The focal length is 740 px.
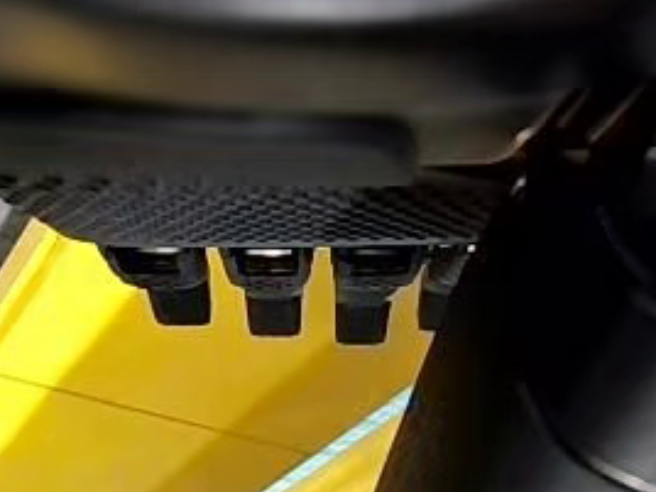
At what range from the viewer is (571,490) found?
0.058 meters

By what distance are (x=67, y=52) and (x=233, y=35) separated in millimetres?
11

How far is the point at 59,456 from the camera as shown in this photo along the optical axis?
81.1 cm

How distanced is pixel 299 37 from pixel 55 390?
748mm

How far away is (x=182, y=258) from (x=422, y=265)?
4.7cm

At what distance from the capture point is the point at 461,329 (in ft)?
0.229

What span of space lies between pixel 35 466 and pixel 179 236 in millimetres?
835

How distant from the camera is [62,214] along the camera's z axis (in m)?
0.081

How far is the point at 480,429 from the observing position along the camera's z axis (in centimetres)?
6.5

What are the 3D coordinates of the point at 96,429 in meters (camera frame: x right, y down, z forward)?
(-0.255, 0.200, 0.786)

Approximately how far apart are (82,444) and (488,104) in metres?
0.833

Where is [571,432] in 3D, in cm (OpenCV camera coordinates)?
(1.9, 1.5, 5.7)

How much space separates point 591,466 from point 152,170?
42mm

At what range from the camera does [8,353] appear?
26.56 inches

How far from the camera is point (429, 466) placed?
0.071 meters

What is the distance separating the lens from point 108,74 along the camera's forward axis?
5.2 centimetres

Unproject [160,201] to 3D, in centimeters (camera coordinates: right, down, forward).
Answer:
(-1.8, -0.4, 8.0)

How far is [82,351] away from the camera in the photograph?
0.692 meters
